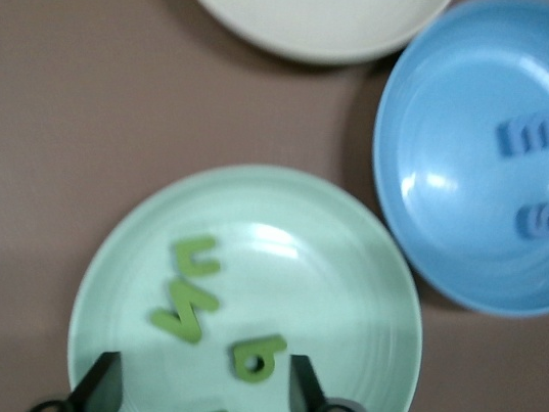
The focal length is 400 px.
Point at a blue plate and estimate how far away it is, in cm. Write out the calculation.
Position in the image: (432, 176)
Opposite edges: (463, 3), (463, 306)
Apparent size = 306 − 3 = 303 px
True size ≈ 17.4 cm
Depth = focal length × true size / apparent size = 400 × 17.4 / 303 = 23.0 cm
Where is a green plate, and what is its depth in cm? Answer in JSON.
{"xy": [349, 290], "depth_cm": 23.5}
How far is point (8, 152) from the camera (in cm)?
21.7
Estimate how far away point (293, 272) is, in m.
0.23
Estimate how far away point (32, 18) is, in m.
0.22
